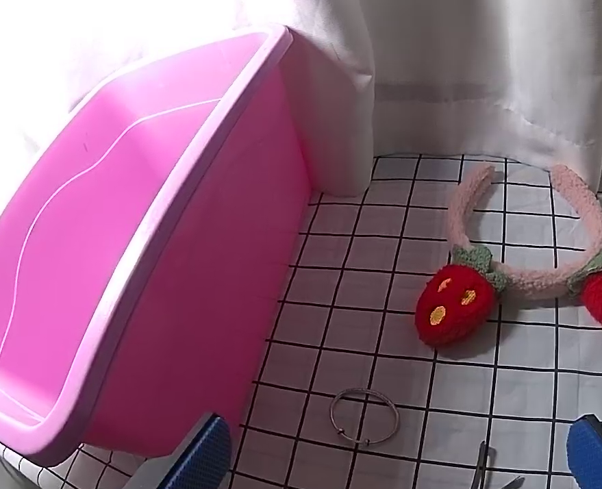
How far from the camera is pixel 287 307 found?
379 mm

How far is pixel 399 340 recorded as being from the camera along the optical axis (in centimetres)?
32.2

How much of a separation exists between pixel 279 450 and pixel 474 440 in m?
0.149

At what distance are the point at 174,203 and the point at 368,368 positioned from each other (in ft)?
0.648

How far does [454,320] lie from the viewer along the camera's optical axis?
0.925 ft

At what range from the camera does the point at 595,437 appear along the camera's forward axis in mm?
76

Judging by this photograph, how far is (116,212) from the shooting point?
0.453 metres

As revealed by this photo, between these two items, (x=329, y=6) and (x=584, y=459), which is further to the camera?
(x=329, y=6)

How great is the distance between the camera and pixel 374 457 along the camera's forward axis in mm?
272

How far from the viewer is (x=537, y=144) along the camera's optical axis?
35.6cm

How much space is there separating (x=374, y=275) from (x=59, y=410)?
0.280 meters

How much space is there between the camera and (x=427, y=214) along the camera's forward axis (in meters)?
0.390

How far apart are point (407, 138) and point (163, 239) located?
0.318 metres

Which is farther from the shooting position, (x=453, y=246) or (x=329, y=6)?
(x=453, y=246)

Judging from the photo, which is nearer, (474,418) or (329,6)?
(474,418)

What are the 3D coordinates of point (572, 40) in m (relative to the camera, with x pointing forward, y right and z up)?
(0.232, 0.182, 0.157)

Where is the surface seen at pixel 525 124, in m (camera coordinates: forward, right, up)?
(0.347, 0.205, 0.121)
